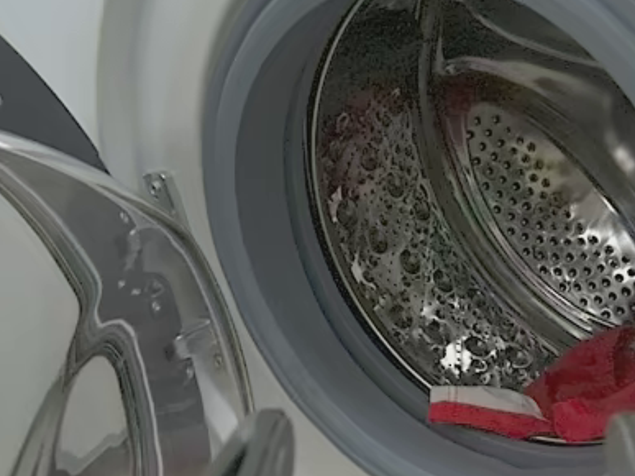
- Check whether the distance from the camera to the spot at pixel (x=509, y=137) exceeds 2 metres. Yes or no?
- No
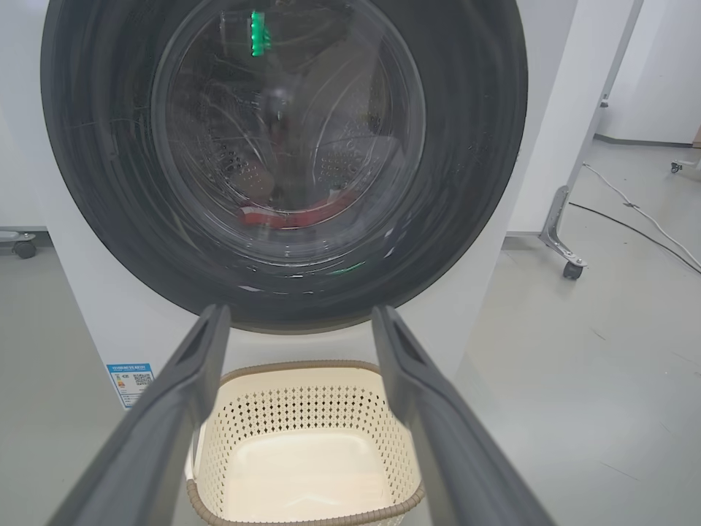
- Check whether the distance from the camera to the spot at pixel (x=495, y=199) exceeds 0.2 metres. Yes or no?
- Yes
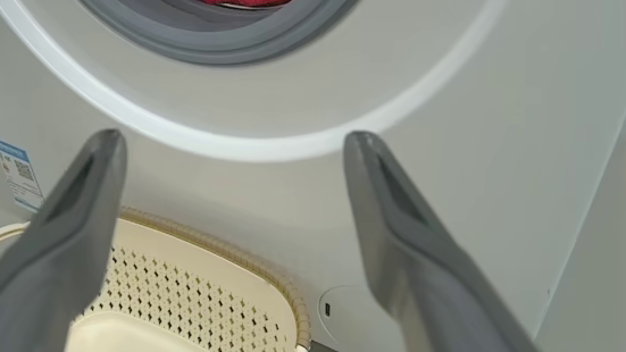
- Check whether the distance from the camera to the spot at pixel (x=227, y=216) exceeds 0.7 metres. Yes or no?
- No
